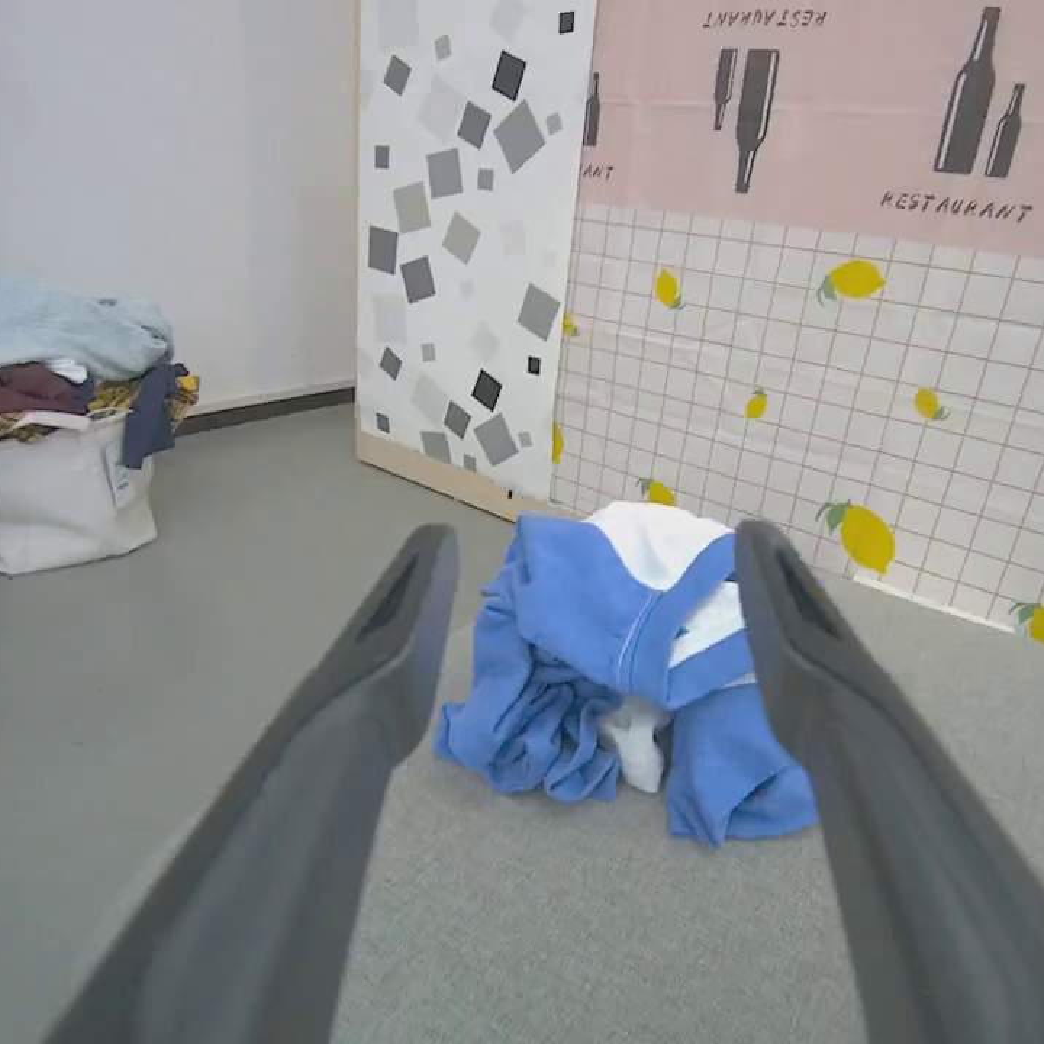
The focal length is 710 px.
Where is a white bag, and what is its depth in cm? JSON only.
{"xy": [28, 492], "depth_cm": 106.2}
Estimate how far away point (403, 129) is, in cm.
128.7
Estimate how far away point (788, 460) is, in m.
1.07
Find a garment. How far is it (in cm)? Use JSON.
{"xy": [628, 683], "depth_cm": 30.7}
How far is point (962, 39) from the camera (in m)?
0.81
